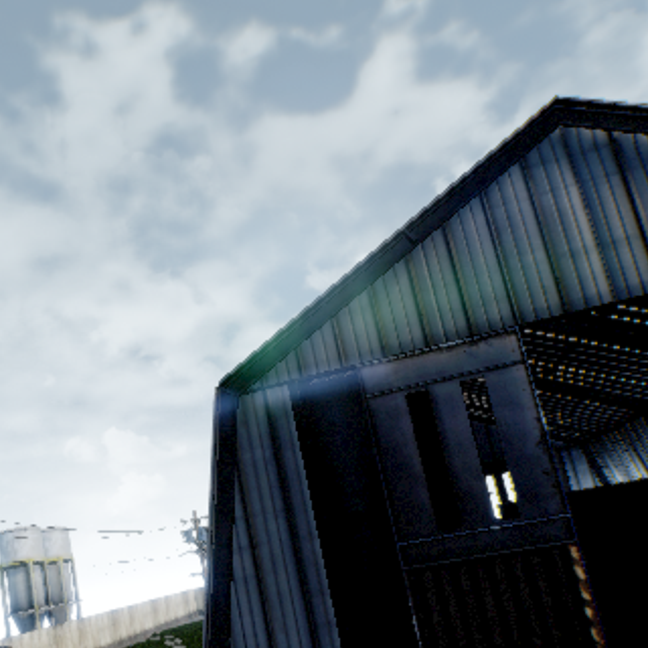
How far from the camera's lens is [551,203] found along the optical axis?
21.6m

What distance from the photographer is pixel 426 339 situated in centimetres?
2061

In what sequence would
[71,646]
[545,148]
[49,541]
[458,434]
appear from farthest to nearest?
[49,541]
[71,646]
[545,148]
[458,434]

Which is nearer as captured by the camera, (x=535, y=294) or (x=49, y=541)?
(x=535, y=294)

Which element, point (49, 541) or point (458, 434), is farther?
point (49, 541)

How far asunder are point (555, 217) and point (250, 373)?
9.98 metres

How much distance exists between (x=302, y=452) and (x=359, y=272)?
5.90m

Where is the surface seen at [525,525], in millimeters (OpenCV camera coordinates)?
(5432, 5688, 18498)

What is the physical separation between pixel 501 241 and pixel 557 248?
1537 mm

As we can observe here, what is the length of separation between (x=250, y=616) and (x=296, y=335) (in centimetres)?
889

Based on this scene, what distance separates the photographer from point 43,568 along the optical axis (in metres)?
55.5

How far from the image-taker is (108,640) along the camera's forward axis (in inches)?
2035

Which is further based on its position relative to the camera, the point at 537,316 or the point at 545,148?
the point at 545,148

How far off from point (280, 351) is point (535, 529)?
8.98 m

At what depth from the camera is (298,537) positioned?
19.0 meters

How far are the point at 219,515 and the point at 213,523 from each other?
0.38 meters

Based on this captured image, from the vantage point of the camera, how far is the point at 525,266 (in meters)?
21.0

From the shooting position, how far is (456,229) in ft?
70.8

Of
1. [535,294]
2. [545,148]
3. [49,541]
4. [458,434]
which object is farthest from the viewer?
[49,541]

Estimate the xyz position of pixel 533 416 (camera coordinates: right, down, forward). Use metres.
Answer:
(5.70, 2.78, 19.45)

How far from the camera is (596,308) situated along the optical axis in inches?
801

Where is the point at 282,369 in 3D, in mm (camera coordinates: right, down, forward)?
(-1410, 1543, 20714)

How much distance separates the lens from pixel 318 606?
60.1ft
